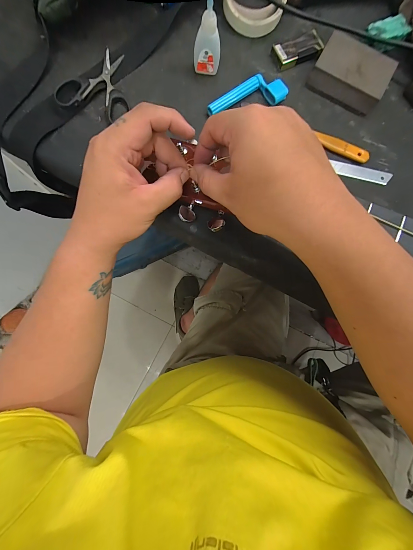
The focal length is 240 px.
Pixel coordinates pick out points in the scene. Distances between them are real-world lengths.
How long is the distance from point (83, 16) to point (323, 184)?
414mm

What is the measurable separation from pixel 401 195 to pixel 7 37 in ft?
1.89

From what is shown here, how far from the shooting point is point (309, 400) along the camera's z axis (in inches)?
12.47

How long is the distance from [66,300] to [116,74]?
1.005 ft

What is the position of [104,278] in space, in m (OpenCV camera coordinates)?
(-0.110, 0.004, 0.255)

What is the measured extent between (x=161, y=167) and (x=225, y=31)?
269 mm

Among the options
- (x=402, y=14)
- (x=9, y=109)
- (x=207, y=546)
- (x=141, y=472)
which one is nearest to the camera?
(x=207, y=546)

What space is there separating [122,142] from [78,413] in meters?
0.31

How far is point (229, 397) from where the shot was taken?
0.29 metres

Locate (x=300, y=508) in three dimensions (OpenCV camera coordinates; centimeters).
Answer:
(7.3, 18.2, 18.5)

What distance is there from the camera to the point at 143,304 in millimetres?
1012

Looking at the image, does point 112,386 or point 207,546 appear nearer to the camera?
point 207,546

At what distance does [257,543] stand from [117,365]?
37.64 inches

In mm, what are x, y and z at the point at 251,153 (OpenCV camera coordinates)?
(32, -86, 167)

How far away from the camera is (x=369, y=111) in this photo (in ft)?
1.10

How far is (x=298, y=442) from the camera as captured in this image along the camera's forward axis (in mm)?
250

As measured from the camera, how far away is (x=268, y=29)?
33.6cm

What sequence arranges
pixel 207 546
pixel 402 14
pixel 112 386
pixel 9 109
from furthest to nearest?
pixel 112 386 → pixel 402 14 → pixel 9 109 → pixel 207 546

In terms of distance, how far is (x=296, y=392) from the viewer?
32.1cm

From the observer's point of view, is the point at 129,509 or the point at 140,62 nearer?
the point at 129,509

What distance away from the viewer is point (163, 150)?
225 millimetres

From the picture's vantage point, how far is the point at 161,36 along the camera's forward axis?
331 mm

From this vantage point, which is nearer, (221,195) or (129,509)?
(129,509)
